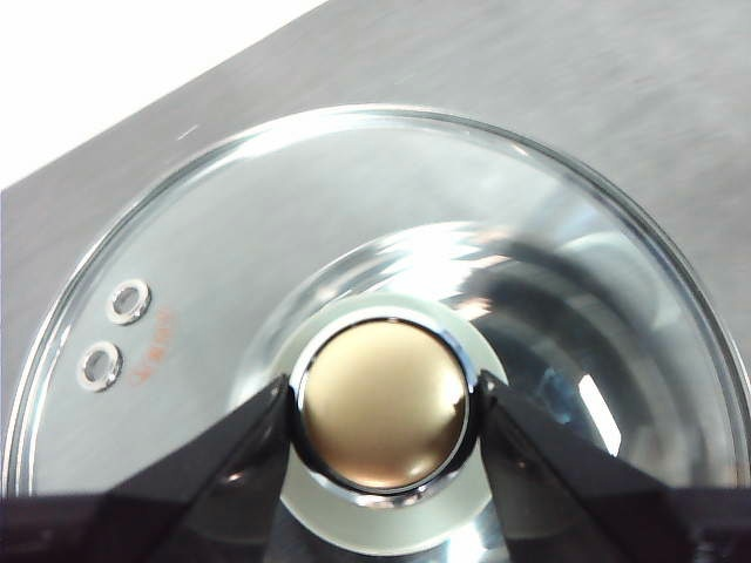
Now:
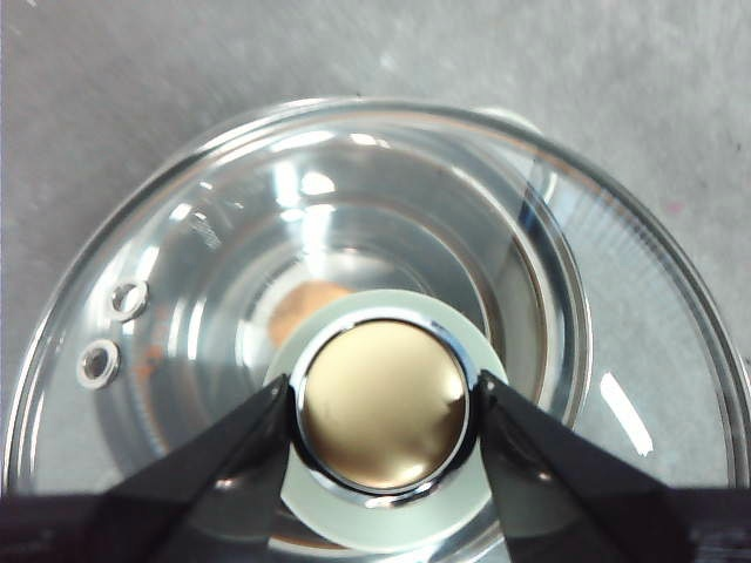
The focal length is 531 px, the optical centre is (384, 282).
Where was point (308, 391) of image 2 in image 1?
moved
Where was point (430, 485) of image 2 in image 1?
moved
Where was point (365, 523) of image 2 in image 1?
moved
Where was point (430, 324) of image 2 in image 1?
moved
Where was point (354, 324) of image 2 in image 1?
moved
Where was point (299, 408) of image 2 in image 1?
moved
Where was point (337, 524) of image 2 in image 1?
moved
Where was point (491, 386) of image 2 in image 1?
on the gripper
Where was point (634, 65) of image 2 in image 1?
out of view
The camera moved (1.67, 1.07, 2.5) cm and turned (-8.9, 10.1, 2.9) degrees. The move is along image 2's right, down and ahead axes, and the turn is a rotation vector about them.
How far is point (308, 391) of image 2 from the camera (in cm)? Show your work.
In image 1: it moved, so can't triangulate
Depth by eye ~ 11.6 cm
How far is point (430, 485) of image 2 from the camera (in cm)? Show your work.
In image 1: it moved, so can't triangulate
Depth by eye ~ 11.2 cm
